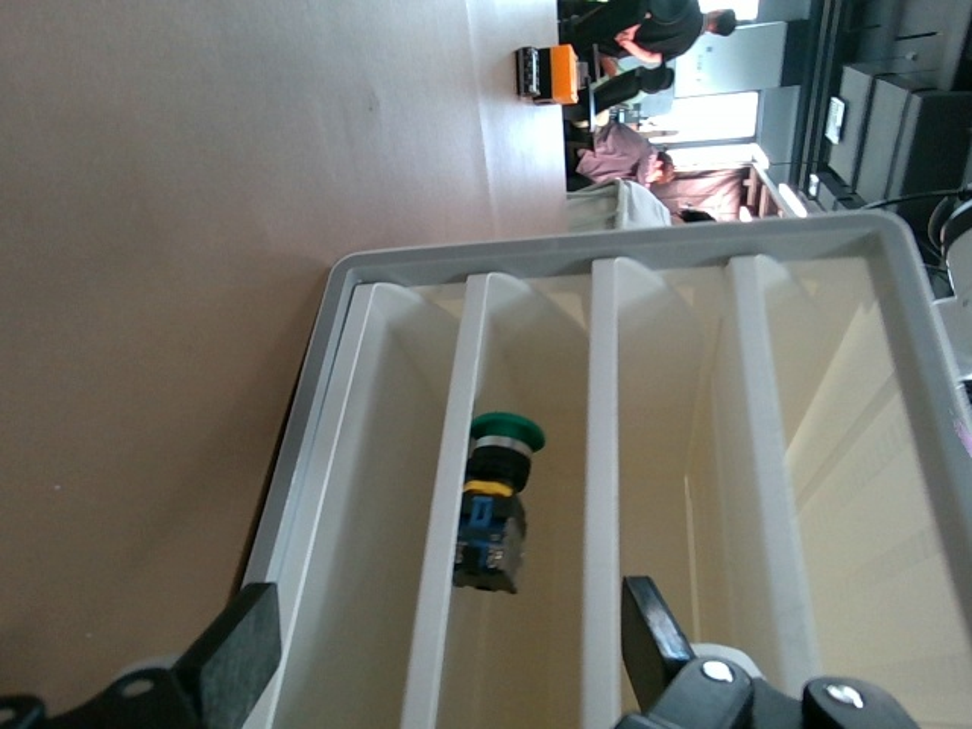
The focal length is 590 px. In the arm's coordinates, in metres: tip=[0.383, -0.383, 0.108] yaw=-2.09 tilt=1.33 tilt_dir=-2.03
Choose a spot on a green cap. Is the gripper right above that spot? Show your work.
Green cap: at (491, 424)
Going straight down, the gripper lands at: (113, 562)
Gap right in the image ≈ 0.120 m
Gap up in the image ≈ 0.032 m
Image right, in the arm's axes = (cos(yaw), sin(yaw)) = (cos(-2.09), sin(-2.09)) = (-0.496, -0.868)
Image up, in the arm's axes = (-sin(yaw), cos(yaw)) = (0.868, -0.496)
Move = gap right * image right + gap up * image up = 0.120 * (-0.496, -0.868) + 0.032 * (0.868, -0.496) = (-0.032, -0.120) m
Target = tip + move = (0.383, -0.383) + (-0.032, -0.120) = (0.351, -0.503) m
Length of the move = sqrt((-0.032)^2 + (-0.120)^2) = 0.124 m
Lined up (within 0.02 m)? 0.124 >= 0.02, so no
